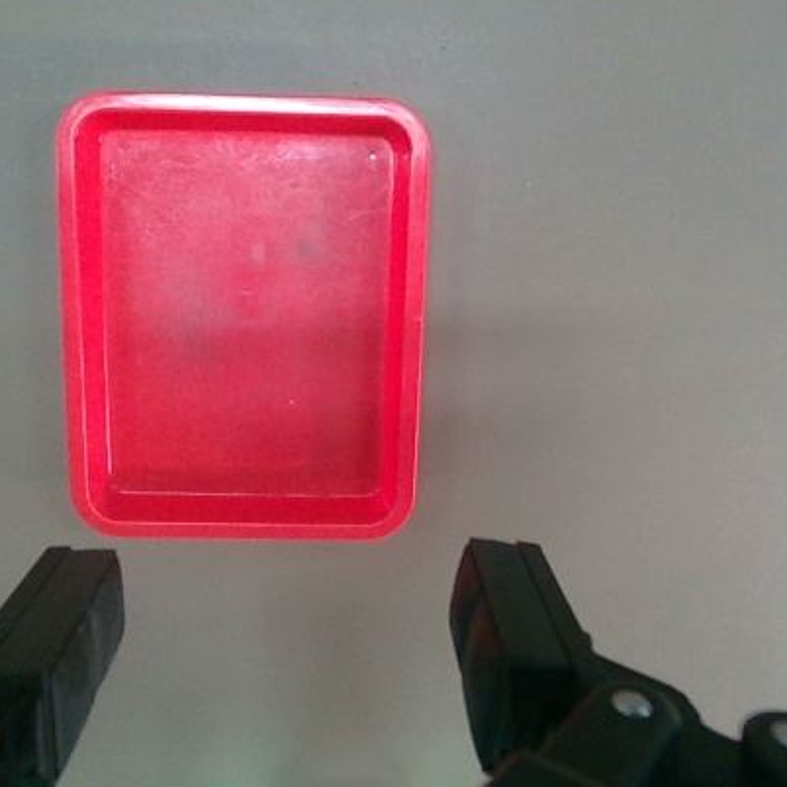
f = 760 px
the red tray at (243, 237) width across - 26.3 centimeters.
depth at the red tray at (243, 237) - 57.3 centimeters.
